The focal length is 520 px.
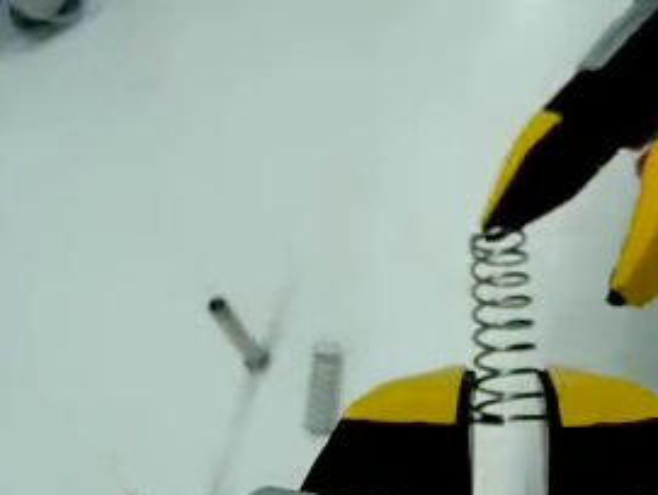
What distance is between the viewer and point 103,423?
0.977 ft

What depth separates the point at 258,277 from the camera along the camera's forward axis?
35.1 centimetres

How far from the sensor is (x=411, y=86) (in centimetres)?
46.6

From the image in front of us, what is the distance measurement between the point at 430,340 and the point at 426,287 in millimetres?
39

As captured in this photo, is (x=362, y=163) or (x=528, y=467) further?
(x=362, y=163)

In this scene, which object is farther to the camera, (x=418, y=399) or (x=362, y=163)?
(x=362, y=163)

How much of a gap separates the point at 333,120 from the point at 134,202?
197mm

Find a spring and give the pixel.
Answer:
(498, 306)

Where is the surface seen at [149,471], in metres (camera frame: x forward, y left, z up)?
(0.271, 0.113, -0.133)

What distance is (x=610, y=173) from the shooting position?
332mm

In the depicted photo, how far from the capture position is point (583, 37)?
1.533ft

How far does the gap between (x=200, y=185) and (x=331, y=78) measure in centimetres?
17.9

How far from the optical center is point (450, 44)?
50.7cm

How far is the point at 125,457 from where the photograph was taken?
0.918ft

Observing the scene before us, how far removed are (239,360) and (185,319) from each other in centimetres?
5.4

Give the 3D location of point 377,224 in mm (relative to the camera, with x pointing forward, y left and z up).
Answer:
(358, -34, 16)

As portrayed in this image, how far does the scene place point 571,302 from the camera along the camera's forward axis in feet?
0.911

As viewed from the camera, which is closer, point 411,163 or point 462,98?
point 411,163
